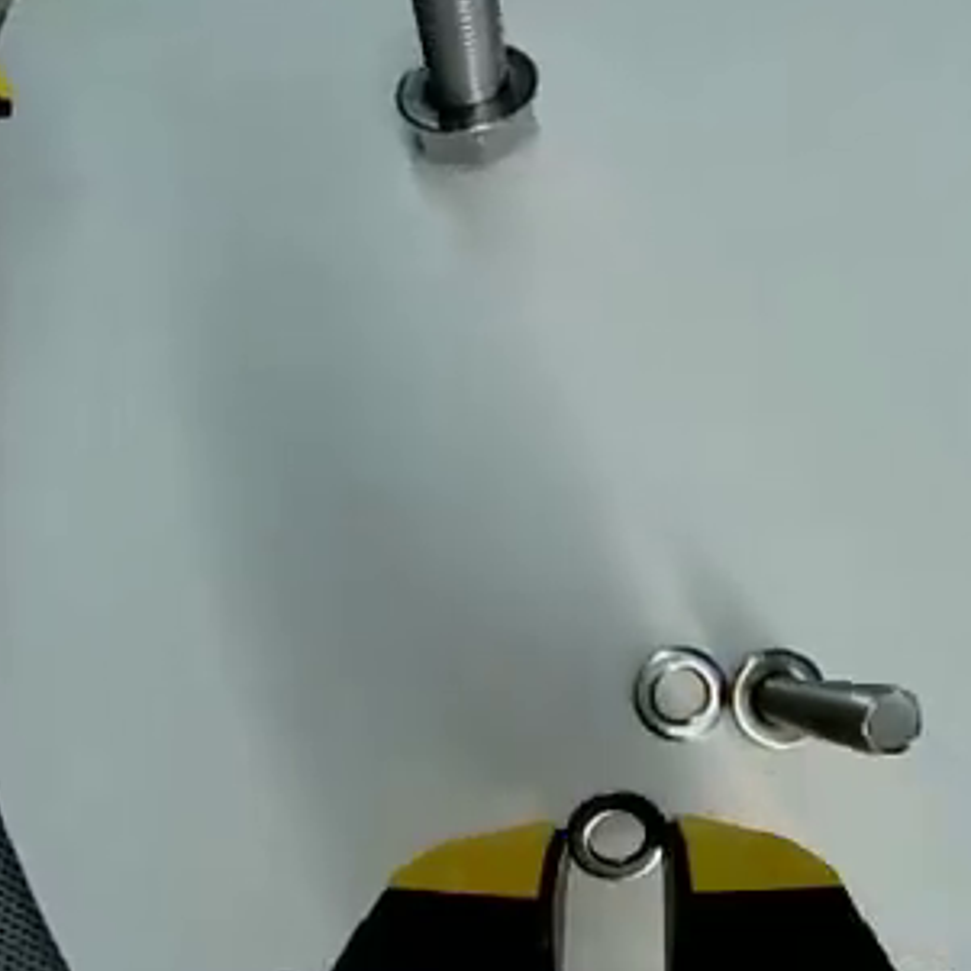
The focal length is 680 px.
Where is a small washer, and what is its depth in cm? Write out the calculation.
Pixel: (682, 682)
Opposite edges: (679, 650), (679, 740)
Size in the image = 740 − 650 = 90 px
True size ≈ 1.9 cm
Distance = focal length × true size / size in the image = 680 × 1.9 / 90 = 14.4 cm
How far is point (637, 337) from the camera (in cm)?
15.5
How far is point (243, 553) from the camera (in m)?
0.144
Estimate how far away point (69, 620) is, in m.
0.139
